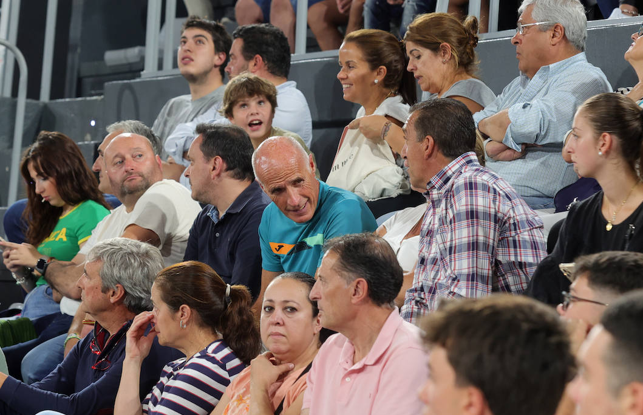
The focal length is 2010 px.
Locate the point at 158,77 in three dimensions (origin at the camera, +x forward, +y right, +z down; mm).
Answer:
(11800, -956, -763)

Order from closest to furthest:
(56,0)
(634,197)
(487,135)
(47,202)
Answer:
1. (634,197)
2. (487,135)
3. (47,202)
4. (56,0)

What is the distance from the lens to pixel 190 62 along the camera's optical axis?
10266mm

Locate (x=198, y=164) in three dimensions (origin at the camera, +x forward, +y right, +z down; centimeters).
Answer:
(752, -46, -16)

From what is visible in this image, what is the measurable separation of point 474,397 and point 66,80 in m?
11.4

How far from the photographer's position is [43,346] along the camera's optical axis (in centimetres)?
811

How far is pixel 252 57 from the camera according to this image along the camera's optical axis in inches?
379

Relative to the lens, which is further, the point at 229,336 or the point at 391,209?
the point at 391,209

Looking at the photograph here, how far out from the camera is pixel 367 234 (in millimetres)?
5112

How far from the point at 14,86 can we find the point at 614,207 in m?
9.64

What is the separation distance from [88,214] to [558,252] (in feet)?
13.7

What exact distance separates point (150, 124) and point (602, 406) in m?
9.05

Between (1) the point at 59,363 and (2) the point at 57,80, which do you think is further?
(2) the point at 57,80

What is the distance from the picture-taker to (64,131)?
1286 centimetres

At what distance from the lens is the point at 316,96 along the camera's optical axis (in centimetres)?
1038

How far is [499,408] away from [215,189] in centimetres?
478

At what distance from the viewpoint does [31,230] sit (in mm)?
9195

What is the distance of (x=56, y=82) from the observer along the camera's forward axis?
557 inches

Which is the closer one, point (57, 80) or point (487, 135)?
point (487, 135)

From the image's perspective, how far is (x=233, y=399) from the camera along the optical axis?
5.57 metres

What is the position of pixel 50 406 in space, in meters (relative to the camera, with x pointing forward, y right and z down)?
(6.33, -0.85, 0.62)

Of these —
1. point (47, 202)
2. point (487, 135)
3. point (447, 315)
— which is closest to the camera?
point (447, 315)

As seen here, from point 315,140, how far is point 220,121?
58.9 inches
